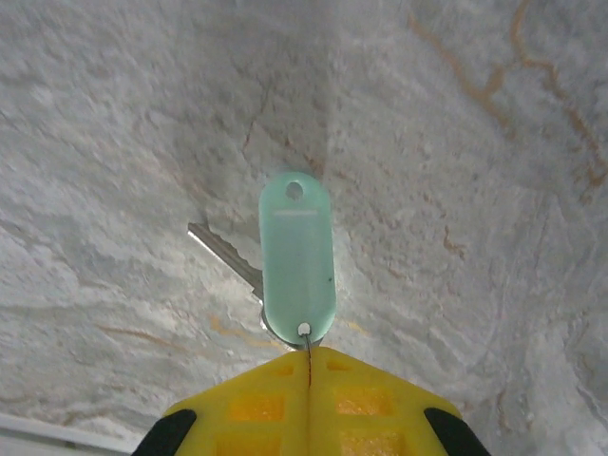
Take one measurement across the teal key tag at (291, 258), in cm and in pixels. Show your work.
Real size: about 1.9 cm
Edge pixels: (262, 260), (332, 257)
Apparent size = sqrt((332 - 262)^2 + (260 - 257)^2) = 70 px
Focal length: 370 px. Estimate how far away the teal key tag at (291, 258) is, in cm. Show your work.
Depth = focal length * real size / apparent size = 370 * 1.9 / 70 = 10.0 cm
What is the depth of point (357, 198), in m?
0.12
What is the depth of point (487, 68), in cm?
10.0
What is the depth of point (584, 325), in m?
0.15
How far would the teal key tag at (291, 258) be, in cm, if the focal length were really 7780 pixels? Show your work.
Depth = focal length * real size / apparent size = 7780 * 1.9 / 70 = 211.2 cm
